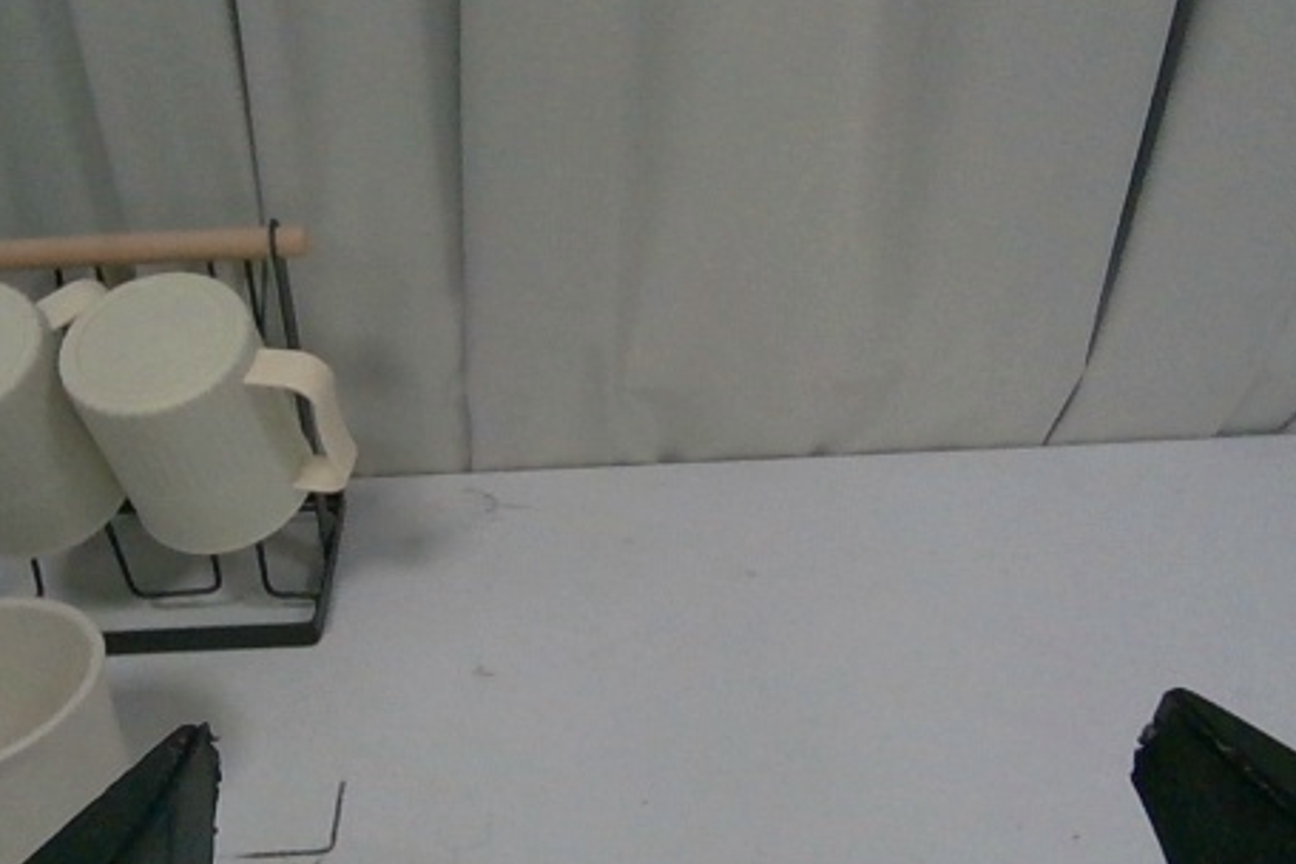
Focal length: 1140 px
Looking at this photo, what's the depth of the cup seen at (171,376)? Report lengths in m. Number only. 0.425
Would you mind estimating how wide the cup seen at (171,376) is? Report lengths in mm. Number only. 83
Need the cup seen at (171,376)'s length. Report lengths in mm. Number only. 117
